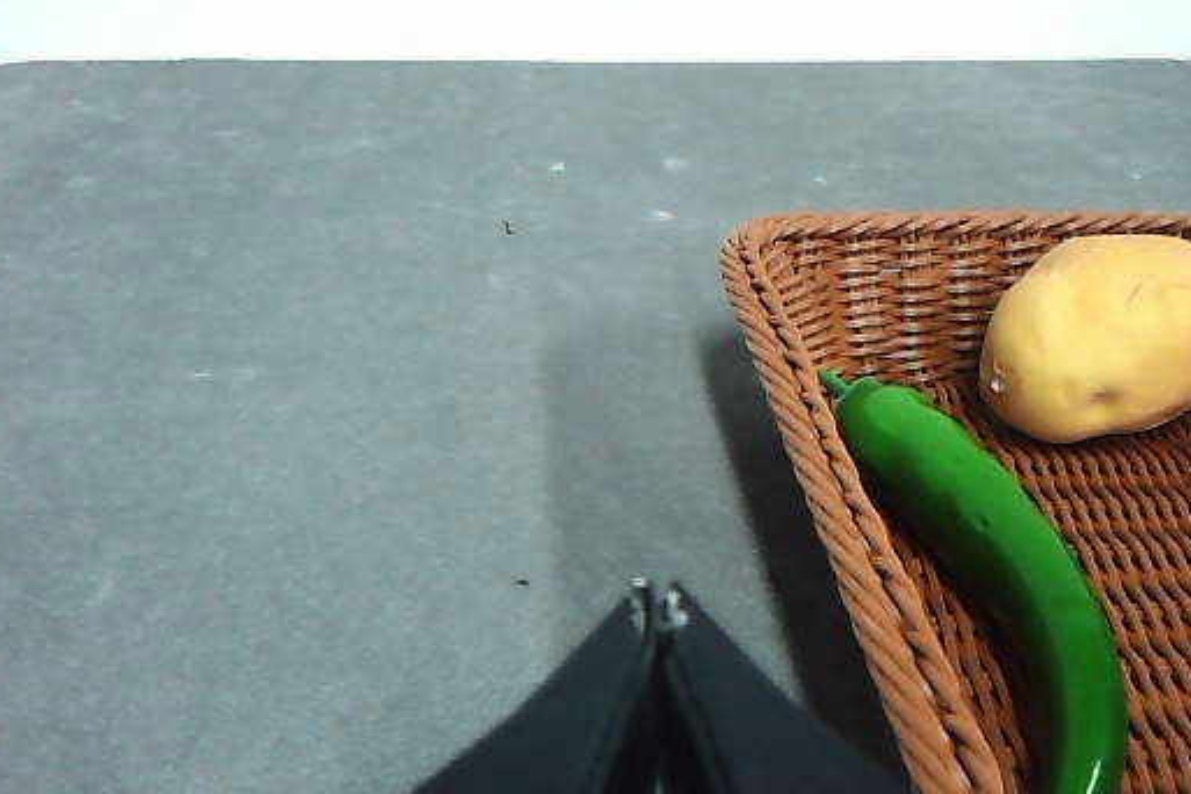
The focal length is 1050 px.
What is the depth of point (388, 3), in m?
0.67
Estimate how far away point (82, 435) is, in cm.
34.0
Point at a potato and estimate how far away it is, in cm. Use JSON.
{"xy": [1113, 335], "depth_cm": 31.4}
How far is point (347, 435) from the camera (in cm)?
34.8
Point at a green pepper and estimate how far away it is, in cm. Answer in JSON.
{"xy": [957, 497], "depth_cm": 27.9}
